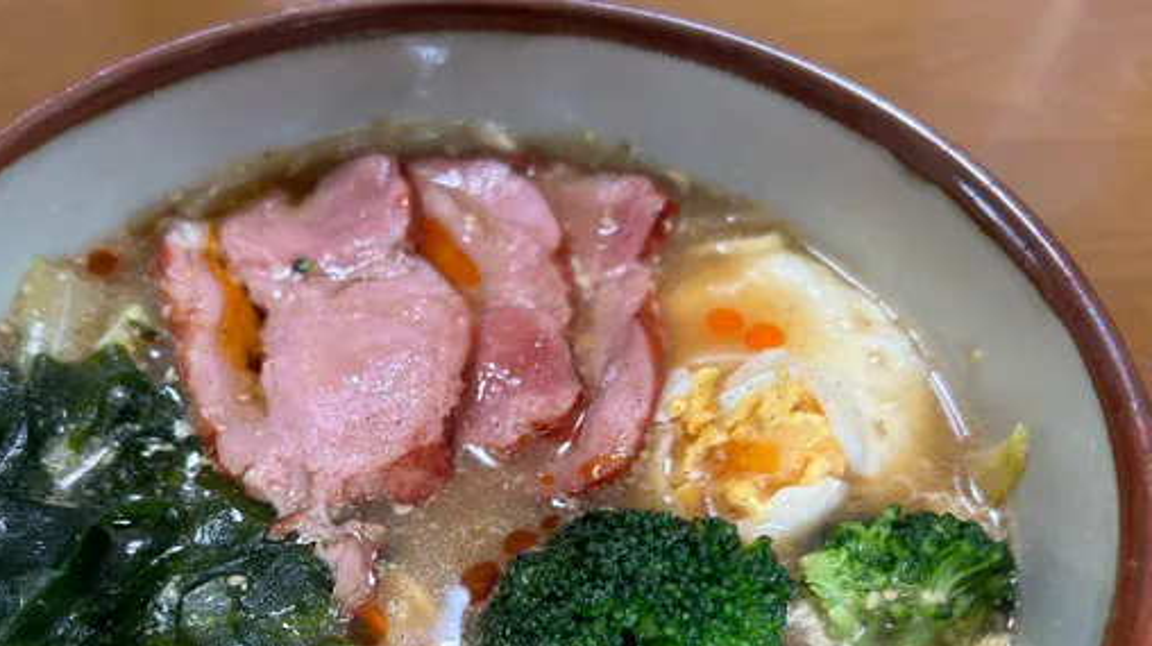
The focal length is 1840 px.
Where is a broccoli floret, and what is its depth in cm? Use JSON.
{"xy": [633, 631], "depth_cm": 24.9}
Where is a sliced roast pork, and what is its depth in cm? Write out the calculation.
Pixel: (318, 345)
Edges: (282, 196), (354, 595)
Apparent size = √((354 - 282)² + (595 - 196)²) = 405 px
Real size ≈ 6.3 cm
Distance = focal length × real size / apparent size = 1840 × 6.3 / 405 = 28.6 cm
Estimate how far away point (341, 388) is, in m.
0.28
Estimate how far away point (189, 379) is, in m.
0.28
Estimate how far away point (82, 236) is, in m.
0.30
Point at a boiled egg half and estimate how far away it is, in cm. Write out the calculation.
Pixel: (781, 391)
Edges: (776, 234), (788, 538)
Apparent size = √((788 - 776)² + (538 - 234)²) = 304 px
Real size ≈ 4.6 cm
Distance = focal length × real size / apparent size = 1840 × 4.6 / 304 = 27.8 cm
